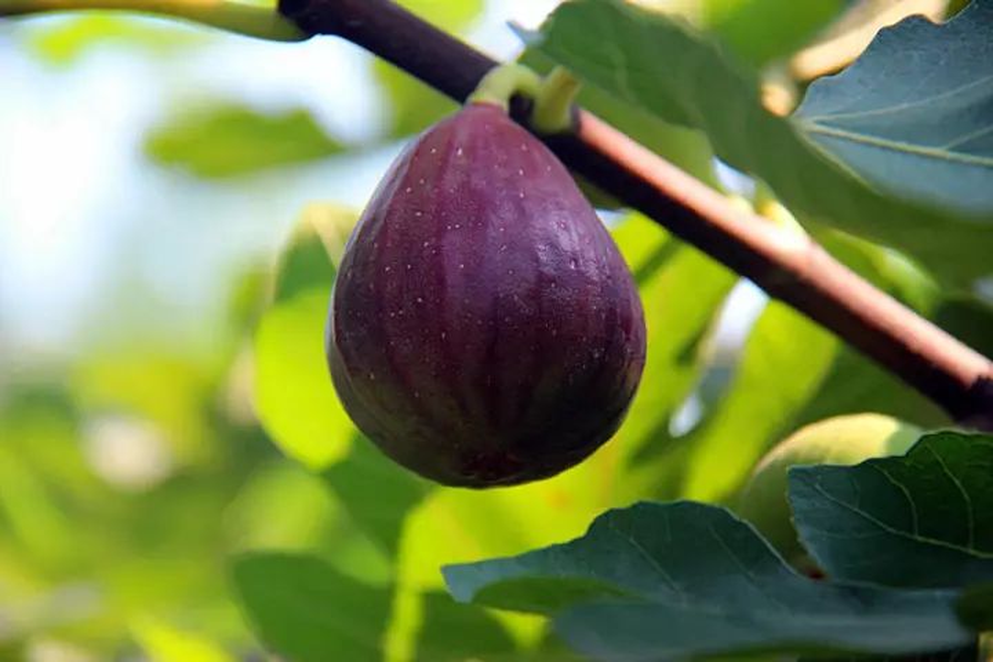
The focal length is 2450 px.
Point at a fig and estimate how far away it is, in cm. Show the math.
Pixel: (484, 309)
Edge pixels: (462, 111), (504, 483)
Size in the image = √((504 - 462)² + (483 - 111)²) = 374 px
True size ≈ 5.8 cm
Depth = focal length · true size / size in the image = 2450 · 5.8 / 374 = 38.0 cm
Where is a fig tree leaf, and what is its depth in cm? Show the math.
Pixel: (301, 344)
Edge pixels: (298, 459), (309, 206)
Size in the image = √((309 - 298)² + (459 - 206)²) = 253 px
True size ≈ 5.1 cm
Depth = focal length · true size / size in the image = 2450 · 5.1 / 253 = 49.4 cm
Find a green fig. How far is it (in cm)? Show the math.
Pixel: (815, 451)
Edge pixels: (748, 520), (891, 417)
Size in the image = √((891 - 748)² + (520 - 417)²) = 176 px
True size ≈ 3.1 cm
Depth = focal length · true size / size in the image = 2450 · 3.1 / 176 = 43.2 cm
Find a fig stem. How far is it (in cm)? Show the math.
Pixel: (506, 86)
Edge pixels: (466, 99), (539, 77)
Size in the image = √((539 - 466)² + (99 - 77)²) = 76 px
True size ≈ 1.3 cm
Depth = focal length · true size / size in the image = 2450 · 1.3 / 76 = 41.9 cm
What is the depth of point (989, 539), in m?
0.368
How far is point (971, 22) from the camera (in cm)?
37.2
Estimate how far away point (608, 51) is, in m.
0.374
